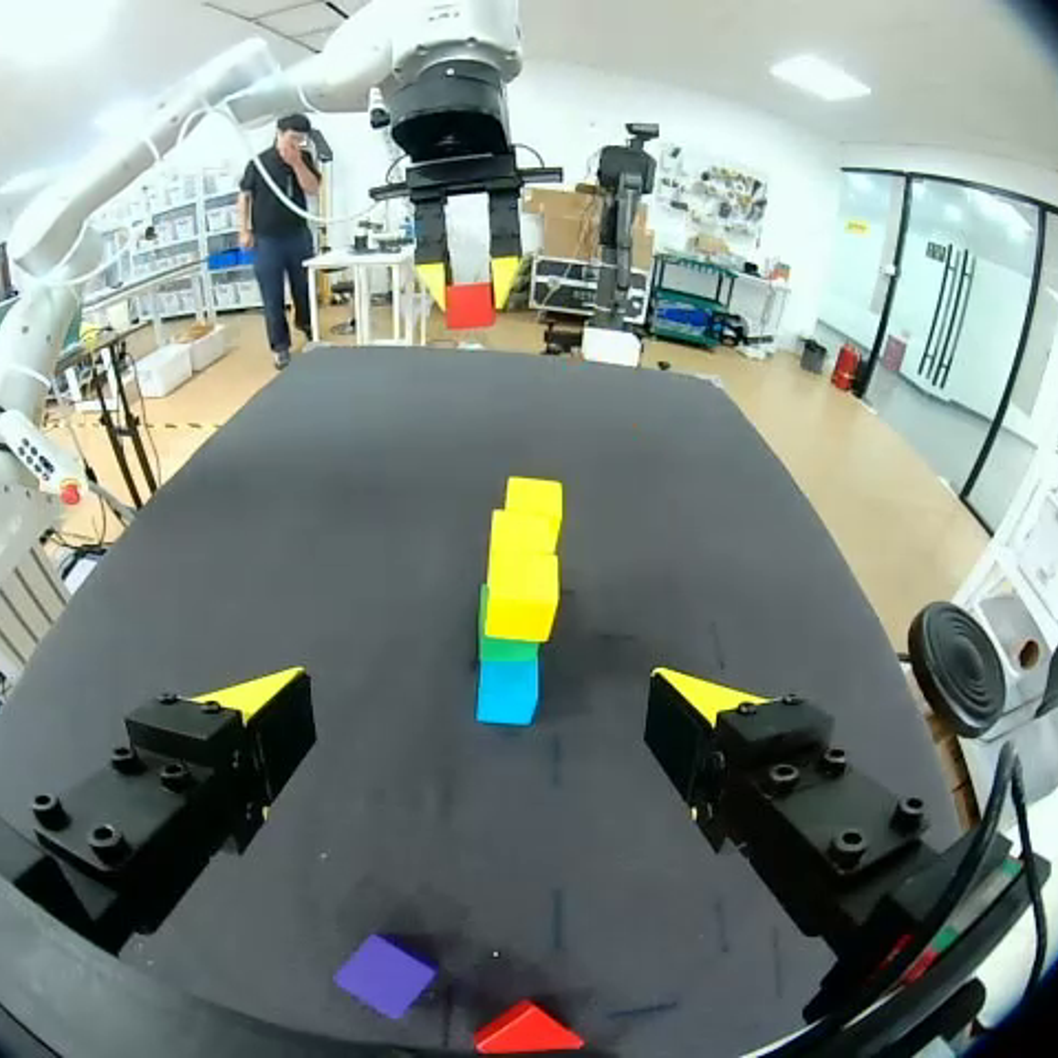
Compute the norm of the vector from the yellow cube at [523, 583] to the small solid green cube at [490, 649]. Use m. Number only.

0.051

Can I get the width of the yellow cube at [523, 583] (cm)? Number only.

3.2

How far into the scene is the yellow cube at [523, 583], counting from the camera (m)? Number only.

0.204

